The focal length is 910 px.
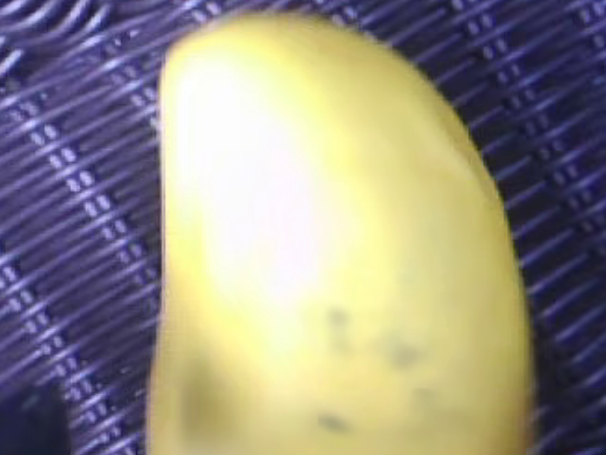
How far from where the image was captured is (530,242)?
0.613 ft

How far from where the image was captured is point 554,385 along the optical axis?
0.629 ft

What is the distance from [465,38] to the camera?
18.2 cm

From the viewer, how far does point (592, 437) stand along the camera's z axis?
0.632 ft

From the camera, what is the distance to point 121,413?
7.72 inches

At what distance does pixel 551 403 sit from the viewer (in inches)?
7.57

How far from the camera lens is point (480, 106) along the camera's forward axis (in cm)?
18.4

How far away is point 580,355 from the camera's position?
0.19 m

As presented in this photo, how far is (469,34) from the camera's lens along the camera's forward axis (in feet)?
0.60
